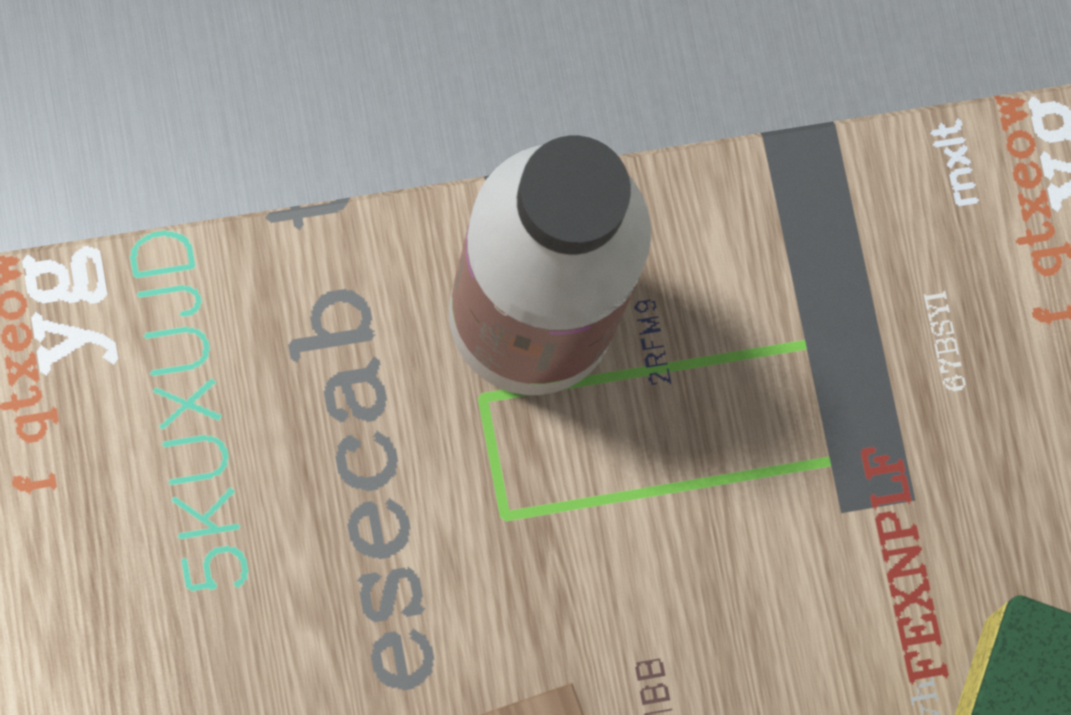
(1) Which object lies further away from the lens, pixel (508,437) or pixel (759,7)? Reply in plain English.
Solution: Of pixel (508,437) and pixel (759,7), the one farther from the camera is pixel (759,7).
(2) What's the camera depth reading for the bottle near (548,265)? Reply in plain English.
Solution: The estimated depth of the bottle near (548,265) from the camera is 101.8 centimeters.
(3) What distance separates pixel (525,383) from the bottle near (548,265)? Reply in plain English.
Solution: The direct distance between pixel (525,383) and the bottle near (548,265) works out to 10.1 centimeters.
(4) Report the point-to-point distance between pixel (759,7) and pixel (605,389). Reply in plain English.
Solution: The vector from pixel (759,7) to pixel (605,389) has a length of 100.4 centimeters.
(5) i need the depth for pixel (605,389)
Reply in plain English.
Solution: From the viewpoint of this photo, pixel (605,389) is 113.0 centimeters away.
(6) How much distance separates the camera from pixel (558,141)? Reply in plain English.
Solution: Pixel (558,141) lies at roughly 100.3 centimeters from the camera.
